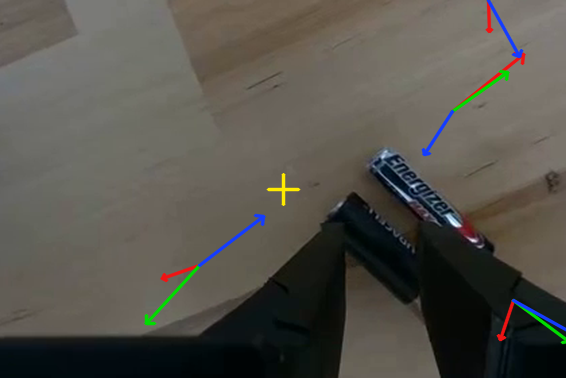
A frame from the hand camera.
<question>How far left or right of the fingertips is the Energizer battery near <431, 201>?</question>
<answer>Looks like 1.8 centimetres to the right.</answer>
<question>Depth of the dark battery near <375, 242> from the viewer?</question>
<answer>12.4 centimetres or so.</answer>
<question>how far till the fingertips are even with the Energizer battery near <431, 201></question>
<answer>1.7 centimetres.</answer>
